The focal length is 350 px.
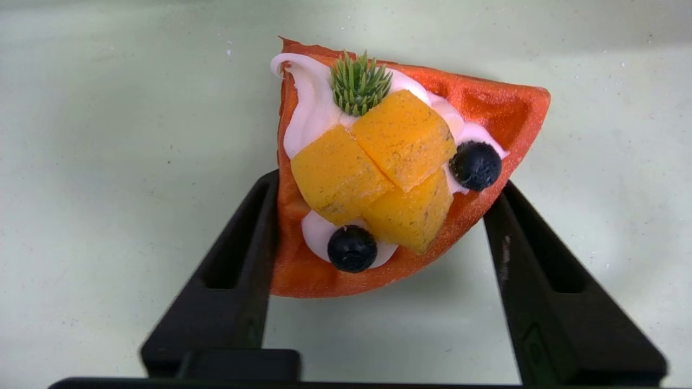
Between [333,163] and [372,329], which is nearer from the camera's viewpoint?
[333,163]

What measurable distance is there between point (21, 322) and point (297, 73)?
179 millimetres

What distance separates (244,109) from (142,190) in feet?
0.186

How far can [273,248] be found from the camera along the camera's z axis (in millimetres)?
101

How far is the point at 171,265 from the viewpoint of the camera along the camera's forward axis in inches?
5.96

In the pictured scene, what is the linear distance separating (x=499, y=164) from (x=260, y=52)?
0.332ft

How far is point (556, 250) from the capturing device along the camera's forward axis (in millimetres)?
87

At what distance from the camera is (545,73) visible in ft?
0.423

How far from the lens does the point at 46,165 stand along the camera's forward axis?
153mm

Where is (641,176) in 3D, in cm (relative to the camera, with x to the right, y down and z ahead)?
(10.9, -0.8, 12.9)

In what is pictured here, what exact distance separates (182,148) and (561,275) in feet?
0.463

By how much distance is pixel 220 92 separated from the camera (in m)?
0.142

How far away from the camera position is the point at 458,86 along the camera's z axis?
0.326 feet

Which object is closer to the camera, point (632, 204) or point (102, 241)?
point (632, 204)

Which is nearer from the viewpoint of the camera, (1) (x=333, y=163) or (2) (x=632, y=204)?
(1) (x=333, y=163)

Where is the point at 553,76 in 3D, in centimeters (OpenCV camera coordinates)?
(7.6, -4.5, 12.9)

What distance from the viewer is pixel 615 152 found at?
129mm
